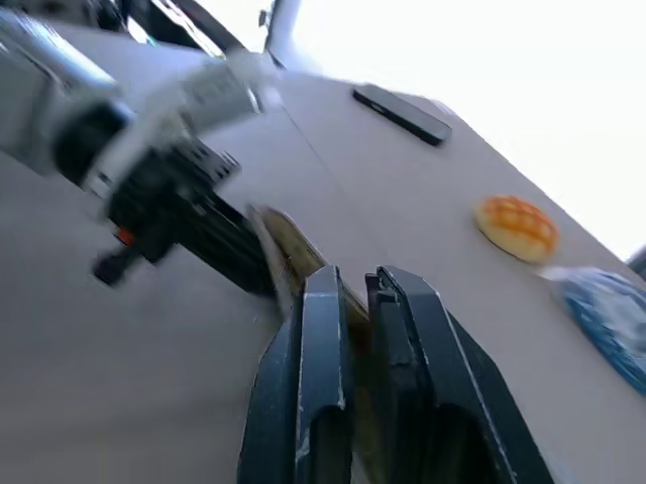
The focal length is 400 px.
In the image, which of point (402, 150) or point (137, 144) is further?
point (402, 150)

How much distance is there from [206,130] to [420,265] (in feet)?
0.774

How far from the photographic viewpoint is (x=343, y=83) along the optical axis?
0.700 metres

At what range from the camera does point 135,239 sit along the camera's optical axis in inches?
7.44

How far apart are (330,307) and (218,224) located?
13.4cm

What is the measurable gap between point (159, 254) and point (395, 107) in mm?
548

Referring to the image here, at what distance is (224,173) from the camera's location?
8.06 inches

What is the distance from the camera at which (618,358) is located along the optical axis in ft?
1.174

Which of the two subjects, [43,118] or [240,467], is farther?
[43,118]

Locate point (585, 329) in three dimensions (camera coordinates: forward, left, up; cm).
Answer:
(38.2, -26.0, -8.5)

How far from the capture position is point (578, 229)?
1.871ft

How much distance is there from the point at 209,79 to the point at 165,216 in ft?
0.226

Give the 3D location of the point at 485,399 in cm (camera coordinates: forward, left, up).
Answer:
(6.0, -2.5, -2.4)

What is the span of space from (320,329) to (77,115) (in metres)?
0.183

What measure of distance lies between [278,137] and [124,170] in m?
0.297

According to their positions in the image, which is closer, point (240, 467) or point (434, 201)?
point (240, 467)

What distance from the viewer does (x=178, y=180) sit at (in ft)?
0.614

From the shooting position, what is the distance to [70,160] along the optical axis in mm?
193

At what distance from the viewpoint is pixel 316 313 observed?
0.072 m

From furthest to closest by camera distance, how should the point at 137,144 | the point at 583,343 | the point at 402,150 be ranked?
1. the point at 402,150
2. the point at 583,343
3. the point at 137,144

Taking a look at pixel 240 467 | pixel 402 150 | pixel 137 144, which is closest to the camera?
pixel 240 467

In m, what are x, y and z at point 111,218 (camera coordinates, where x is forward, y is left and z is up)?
(0.187, 0.098, 0.011)

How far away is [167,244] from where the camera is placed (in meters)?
0.196
